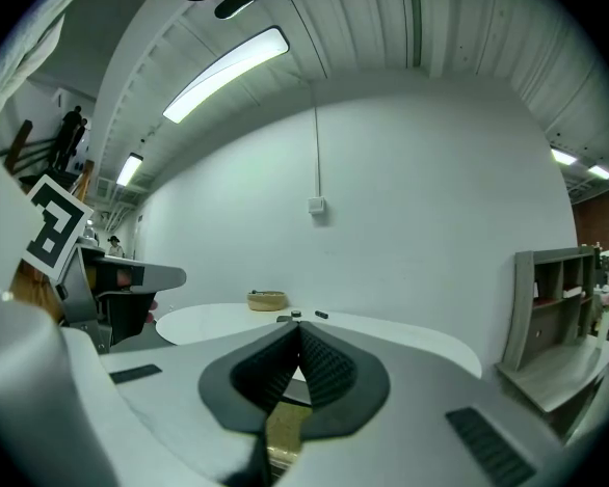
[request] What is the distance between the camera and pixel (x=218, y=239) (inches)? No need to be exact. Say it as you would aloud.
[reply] forty-nine inches
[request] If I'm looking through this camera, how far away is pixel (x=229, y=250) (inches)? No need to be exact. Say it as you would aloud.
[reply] forty-seven inches
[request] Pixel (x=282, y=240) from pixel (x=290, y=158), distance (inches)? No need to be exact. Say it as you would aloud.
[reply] twenty-four inches
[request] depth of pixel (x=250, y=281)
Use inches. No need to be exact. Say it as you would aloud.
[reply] forty-two inches
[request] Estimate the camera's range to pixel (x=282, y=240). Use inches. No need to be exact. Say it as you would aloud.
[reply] forty inches
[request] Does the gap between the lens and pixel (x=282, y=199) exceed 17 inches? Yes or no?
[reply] yes
